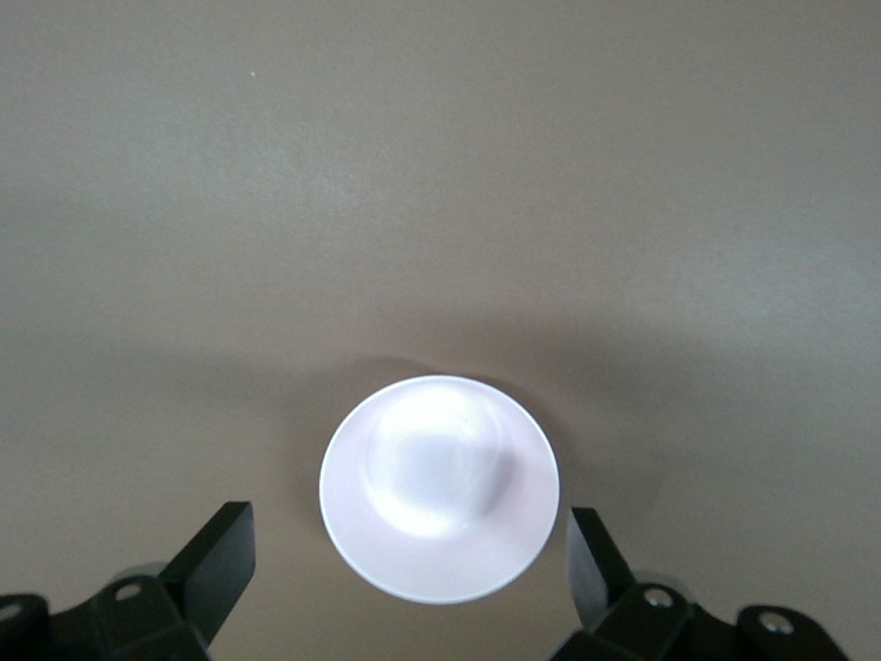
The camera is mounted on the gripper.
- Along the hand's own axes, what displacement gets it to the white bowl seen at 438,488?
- 0.7 centimetres to the right, 3.5 centimetres down and 13.3 centimetres forward
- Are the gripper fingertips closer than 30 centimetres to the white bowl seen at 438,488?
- Yes
